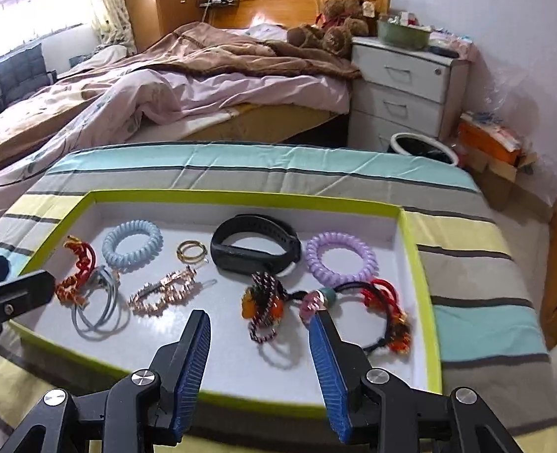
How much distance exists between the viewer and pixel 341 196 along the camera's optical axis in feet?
0.946

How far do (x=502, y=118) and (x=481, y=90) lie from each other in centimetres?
15.6

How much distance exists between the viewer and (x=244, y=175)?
12.59 inches

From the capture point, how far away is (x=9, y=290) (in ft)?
0.341

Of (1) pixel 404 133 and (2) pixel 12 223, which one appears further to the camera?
(1) pixel 404 133

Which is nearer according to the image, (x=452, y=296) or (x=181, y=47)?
(x=452, y=296)

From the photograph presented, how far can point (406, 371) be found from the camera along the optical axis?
0.504 feet

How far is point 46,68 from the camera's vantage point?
179.7 centimetres

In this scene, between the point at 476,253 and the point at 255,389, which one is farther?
the point at 476,253

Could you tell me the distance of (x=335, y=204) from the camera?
0.233 m

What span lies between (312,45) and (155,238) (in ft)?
4.058

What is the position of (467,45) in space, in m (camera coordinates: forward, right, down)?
(0.931, 0.806, -0.767)

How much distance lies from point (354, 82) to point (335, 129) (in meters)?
0.238

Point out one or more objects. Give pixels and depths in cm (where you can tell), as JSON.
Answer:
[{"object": "red corded charm", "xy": [400, 341], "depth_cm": 16.6}, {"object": "rose-gold hair clip", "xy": [165, 292], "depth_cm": 19.7}, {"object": "gold ring", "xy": [191, 251]}, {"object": "dark bead bracelet", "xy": [264, 307]}, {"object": "black wristband", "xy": [255, 247]}]

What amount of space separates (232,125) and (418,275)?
2.606ft

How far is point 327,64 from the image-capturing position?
1049mm

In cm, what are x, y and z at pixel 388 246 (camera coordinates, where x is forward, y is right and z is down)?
(23.4, 8.9, 1.5)

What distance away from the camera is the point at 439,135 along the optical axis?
995mm
